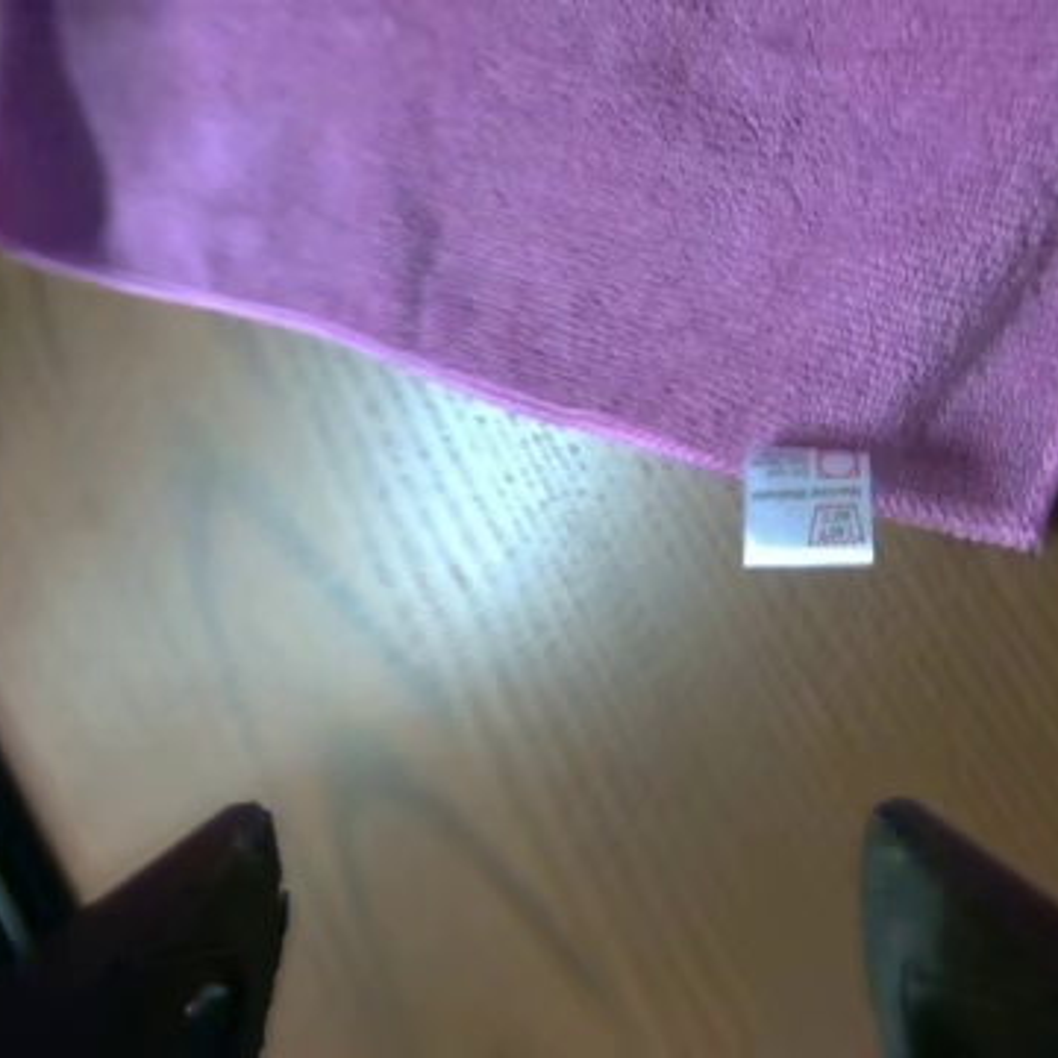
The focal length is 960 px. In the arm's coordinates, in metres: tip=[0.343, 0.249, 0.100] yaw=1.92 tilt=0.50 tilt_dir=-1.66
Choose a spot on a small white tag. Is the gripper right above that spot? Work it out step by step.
Small white tag: at (806, 483)
Going straight down, the gripper lands at: (808, 590)
Offset right in the image ≈ 0.005 m
Offset up in the image ≈ 0.027 m
Image right, in the arm's axes = (cos(yaw), sin(yaw)) = (cos(1.92), sin(1.92)) = (-0.342, 0.940)
Image up, in the arm's axes = (-sin(yaw), cos(yaw)) = (-0.940, -0.342)
Move = offset right × image right + offset up × image up = 0.005 × (-0.342, 0.940) + 0.027 × (-0.940, -0.342) = (-0.027, -0.005) m
New position = tip + move = (0.343, 0.249) + (-0.027, -0.005) = (0.316, 0.244) m
Distance to move = √((-0.027)² + (-0.005)²) = 0.027 m
Lined up (within 0.02 m)? 0.027 ≥ 0.02, so no
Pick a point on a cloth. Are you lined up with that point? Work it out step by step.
Cloth: at (733, 224)
Going straight down, the gripper lands at: (808, 590)
Offset right in the image ≈ -0.019 m
Offset up in the image ≈ 0.071 m
Image right, in the arm's axes = (cos(yaw), sin(yaw)) = (cos(1.92), sin(1.92)) = (-0.342, 0.940)
Image up, in the arm's axes = (-sin(yaw), cos(yaw)) = (-0.940, -0.342)
Move = offset right × image right + offset up × image up = -0.019 × (-0.342, 0.940) + 0.071 × (-0.940, -0.342) = (-0.060, -0.042) m
New position = tip + move = (0.343, 0.249) + (-0.060, -0.042) = (0.283, 0.207) m
Distance to move = √((-0.060)² + (-0.042)²) = 0.073 m
Lined up (within 0.02 m)? 0.073 ≥ 0.02, so no
